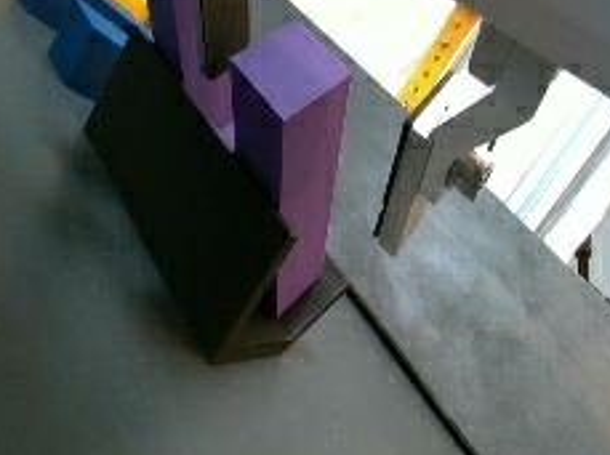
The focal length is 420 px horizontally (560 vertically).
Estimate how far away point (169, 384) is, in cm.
13.3
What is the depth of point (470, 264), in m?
0.40
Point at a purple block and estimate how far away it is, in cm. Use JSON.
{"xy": [291, 94], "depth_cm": 13.4}
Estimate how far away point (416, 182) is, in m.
0.11
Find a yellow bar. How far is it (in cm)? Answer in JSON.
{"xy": [462, 22], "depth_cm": 53.3}
